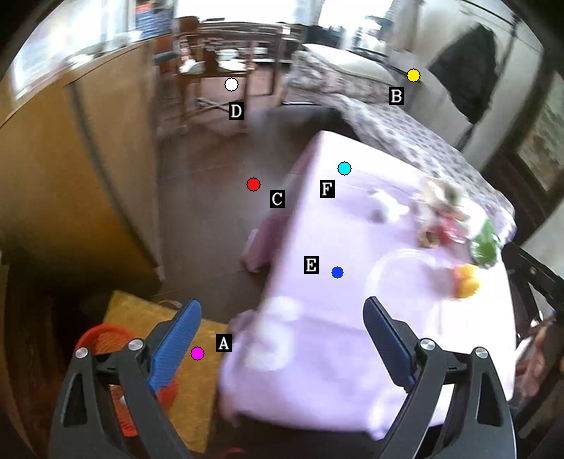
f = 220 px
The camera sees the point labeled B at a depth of 1257 millimeters.
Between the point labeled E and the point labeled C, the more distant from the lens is the point labeled C.
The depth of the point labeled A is 430 millimeters.
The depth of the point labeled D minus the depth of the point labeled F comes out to 1496 millimeters.
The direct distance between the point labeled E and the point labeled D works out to 2426 millimeters.
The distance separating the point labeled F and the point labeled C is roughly 711 millimeters.
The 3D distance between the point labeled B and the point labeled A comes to 2374 millimeters.
